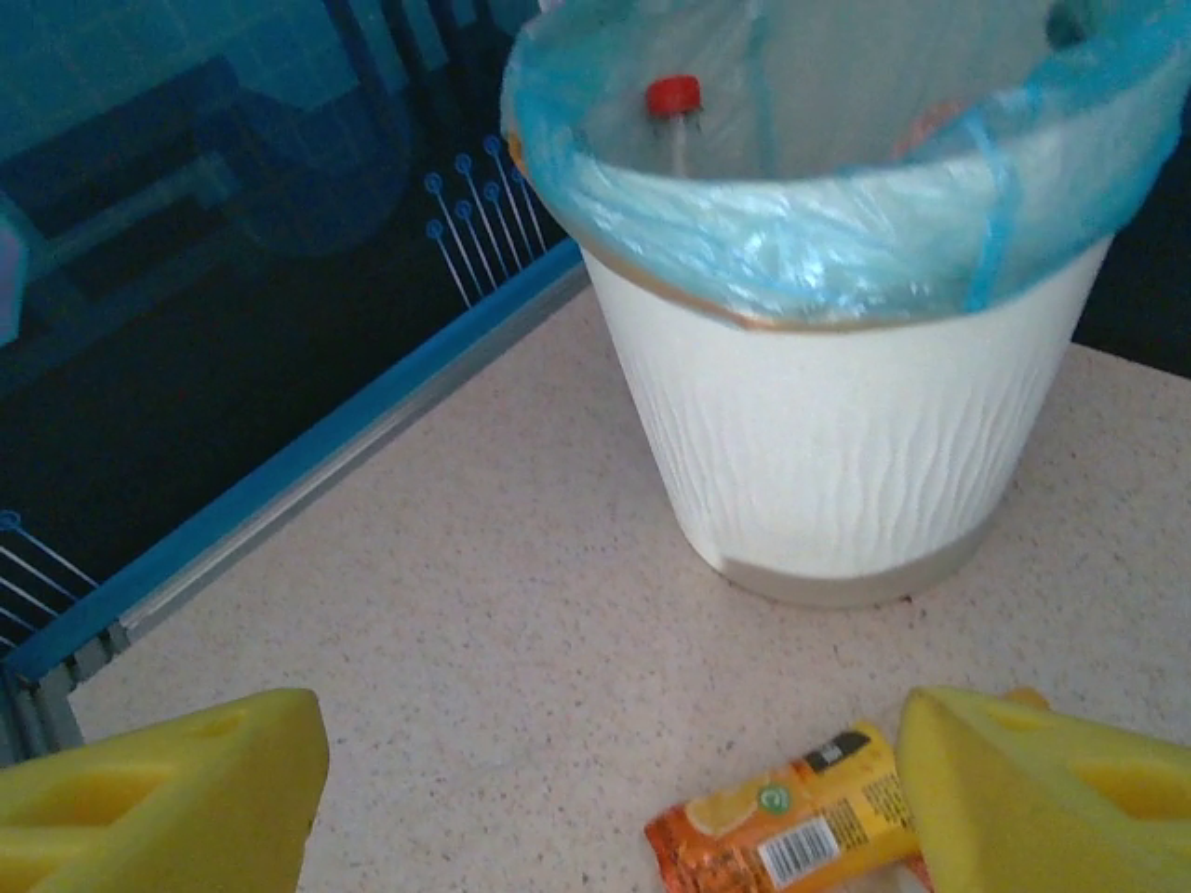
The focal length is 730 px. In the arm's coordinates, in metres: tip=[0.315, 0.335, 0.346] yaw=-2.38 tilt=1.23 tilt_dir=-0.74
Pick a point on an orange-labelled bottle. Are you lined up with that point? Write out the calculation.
Orange-labelled bottle: pixel (802, 836)
Where the gripper would land if it went straight down: below the image
Gap right in the image: about 0.032 m
Gap up in the image: about 0.062 m
Image right, in the arm's axes = (cos(yaw), sin(yaw)) = (cos(-2.38), sin(-2.38)) = (-0.724, -0.690)
Image up, in the arm's axes = (-sin(yaw), cos(yaw)) = (0.690, -0.724)
Move = gap right * image right + gap up * image up = 0.032 * (-0.724, -0.690) + 0.062 * (0.690, -0.724) = (0.020, -0.067) m
Goal = tip + move = (0.315, 0.335) + (0.020, -0.067) = (0.335, 0.268) m
Distance to move = sqrt(0.020^2 + (-0.067)^2) = 0.070 m
Lined up (within 0.02 m)? 0.070 >= 0.02, so no
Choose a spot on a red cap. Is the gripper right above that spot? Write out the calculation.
Red cap: pixel (672, 97)
Where the gripper would land if it went straight down: below the image
Gap right in the image: about 0.027 m
Gap up in the image: about 0.378 m
Image right, in the arm's axes = (cos(yaw), sin(yaw)) = (cos(-2.38), sin(-2.38)) = (-0.724, -0.690)
Image up, in the arm's axes = (-sin(yaw), cos(yaw)) = (0.690, -0.724)
Move = gap right * image right + gap up * image up = 0.027 * (-0.724, -0.690) + 0.378 * (0.690, -0.724) = (0.241, -0.292) m
Goal = tip + move = (0.315, 0.335) + (0.241, -0.292) = (0.556, 0.043) m
Distance to move = sqrt(0.241^2 + (-0.292)^2) = 0.379 m
Lined up (within 0.02 m)? 0.379 >= 0.02, so no
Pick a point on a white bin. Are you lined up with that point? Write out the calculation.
White bin: pixel (838, 410)
Where the gripper would land if it went straight down: below the image
Gap right in the image: about 0.072 m
Gap up in the image: about 0.183 m
Image right, in the arm's axes = (cos(yaw), sin(yaw)) = (cos(-2.38), sin(-2.38)) = (-0.724, -0.690)
Image up, in the arm's axes = (-sin(yaw), cos(yaw)) = (0.690, -0.724)
Move = gap right * image right + gap up * image up = 0.072 * (-0.724, -0.690) + 0.183 * (0.690, -0.724) = (0.074, -0.182) m
Goal = tip + move = (0.315, 0.335) + (0.074, -0.182) = (0.389, 0.153) m
Distance to move = sqrt(0.074^2 + (-0.182)^2) = 0.196 m
Lined up (within 0.02 m)? 0.196 >= 0.02, so no
